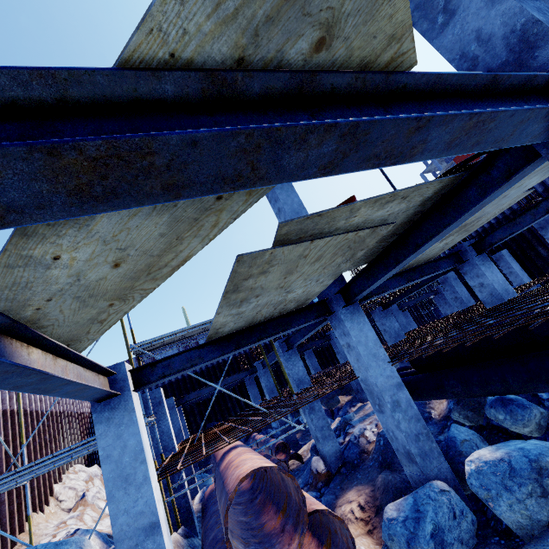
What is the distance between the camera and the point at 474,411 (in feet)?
22.7

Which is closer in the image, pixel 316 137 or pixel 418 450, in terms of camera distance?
pixel 316 137

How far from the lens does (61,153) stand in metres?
0.84

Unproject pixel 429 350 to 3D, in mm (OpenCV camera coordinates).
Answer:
(2770, 1359, 4947)

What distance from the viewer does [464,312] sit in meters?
10.9

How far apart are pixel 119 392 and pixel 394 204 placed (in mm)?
5102

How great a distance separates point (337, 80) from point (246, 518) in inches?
305

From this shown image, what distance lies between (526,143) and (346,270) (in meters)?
3.27

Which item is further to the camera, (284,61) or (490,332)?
(490,332)

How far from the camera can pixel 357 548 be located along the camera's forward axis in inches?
233

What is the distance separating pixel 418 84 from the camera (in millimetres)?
1678

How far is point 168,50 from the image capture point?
41.0 inches

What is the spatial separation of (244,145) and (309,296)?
15.5 ft

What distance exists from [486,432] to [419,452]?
2302mm

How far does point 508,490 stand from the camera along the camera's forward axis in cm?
406

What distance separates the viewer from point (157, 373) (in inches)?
205

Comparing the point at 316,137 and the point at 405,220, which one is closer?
the point at 316,137

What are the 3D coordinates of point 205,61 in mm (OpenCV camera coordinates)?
(-281, -867, 1126)

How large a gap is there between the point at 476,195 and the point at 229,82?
346 cm

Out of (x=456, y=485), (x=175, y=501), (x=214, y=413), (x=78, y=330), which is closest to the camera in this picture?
(x=78, y=330)

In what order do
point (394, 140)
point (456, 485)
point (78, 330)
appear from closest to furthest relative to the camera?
1. point (394, 140)
2. point (78, 330)
3. point (456, 485)

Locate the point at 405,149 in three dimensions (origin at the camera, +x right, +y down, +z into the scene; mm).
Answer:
(749, -720, 1584)

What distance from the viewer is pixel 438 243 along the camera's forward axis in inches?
251
